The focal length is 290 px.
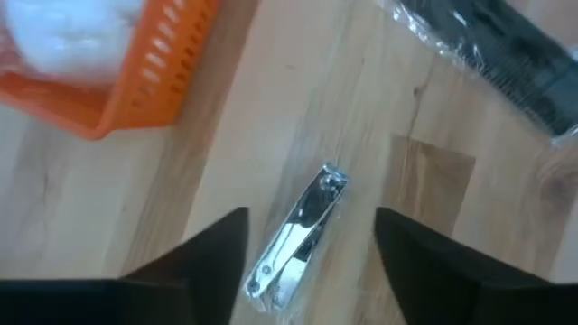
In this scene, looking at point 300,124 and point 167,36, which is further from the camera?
point 300,124

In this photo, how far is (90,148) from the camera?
0.592 feet

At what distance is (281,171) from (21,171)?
0.17 metres

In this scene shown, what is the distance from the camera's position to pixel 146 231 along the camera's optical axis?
0.17 meters

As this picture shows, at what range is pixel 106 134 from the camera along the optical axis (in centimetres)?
11.7

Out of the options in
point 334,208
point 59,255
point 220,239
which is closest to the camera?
point 220,239

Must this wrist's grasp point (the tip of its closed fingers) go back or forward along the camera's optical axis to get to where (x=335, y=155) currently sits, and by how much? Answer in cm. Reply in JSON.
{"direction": "forward", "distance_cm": 4.1}

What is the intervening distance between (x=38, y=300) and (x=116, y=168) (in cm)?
16.3

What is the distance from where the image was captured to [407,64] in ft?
0.48

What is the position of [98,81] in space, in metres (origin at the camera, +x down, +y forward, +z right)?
(-0.041, 0.141, -0.093)

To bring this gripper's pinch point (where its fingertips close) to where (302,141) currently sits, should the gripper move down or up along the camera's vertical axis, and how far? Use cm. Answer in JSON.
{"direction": "up", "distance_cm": 3.2}

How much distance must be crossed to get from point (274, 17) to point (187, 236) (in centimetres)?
13.1

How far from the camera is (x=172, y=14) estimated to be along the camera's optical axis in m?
0.13

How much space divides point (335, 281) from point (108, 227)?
13.7 centimetres

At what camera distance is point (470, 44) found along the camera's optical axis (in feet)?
0.46

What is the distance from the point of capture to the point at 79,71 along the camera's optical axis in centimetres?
13.5

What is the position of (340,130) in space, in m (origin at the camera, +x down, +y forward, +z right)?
(-0.018, 0.151, 0.026)

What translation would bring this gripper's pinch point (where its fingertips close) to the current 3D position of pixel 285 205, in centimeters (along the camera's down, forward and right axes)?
(0.2, 4.5, -1.3)

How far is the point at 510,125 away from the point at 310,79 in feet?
0.32

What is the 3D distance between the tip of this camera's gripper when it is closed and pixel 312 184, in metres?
0.04

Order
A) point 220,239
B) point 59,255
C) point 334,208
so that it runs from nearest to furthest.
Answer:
point 220,239 → point 334,208 → point 59,255

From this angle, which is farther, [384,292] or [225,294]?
[384,292]

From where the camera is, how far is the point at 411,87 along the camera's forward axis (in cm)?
14.5

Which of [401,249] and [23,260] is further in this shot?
[23,260]

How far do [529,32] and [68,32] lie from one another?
0.686 feet

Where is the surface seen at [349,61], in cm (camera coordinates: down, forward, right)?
(-5.4, 15.1, 3.1)

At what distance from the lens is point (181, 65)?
15.2 cm
